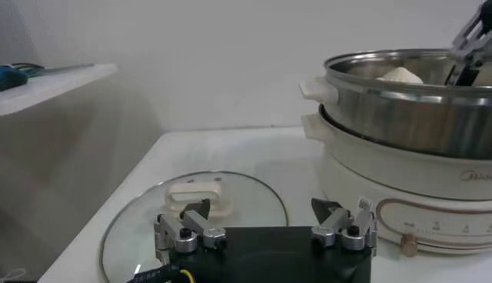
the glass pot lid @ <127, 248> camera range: 14in.
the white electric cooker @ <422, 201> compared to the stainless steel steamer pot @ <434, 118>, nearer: The stainless steel steamer pot.
